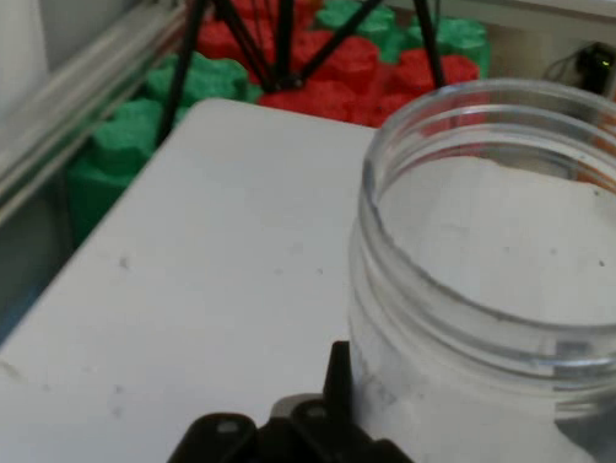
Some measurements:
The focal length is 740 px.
**Question:** pixel (232,254) further from lens than pixel (231,157)
**Answer:** no

**Question:** For this image, determine the depth of pixel (324,165). I need it in cm. Roughly is fine.
**Answer:** 75 cm

**Question:** What is the depth value of pixel (219,389)? I need it in cm. Roughly is fine.
**Answer:** 51 cm

**Question:** Need the closer of pixel (447,26) and pixel (16,35) to the camera.
**Answer:** pixel (16,35)

**Question:** How far is pixel (365,102) from where the picture was taken? I need it in cm. Roughly is fine.
**Answer:** 103 cm

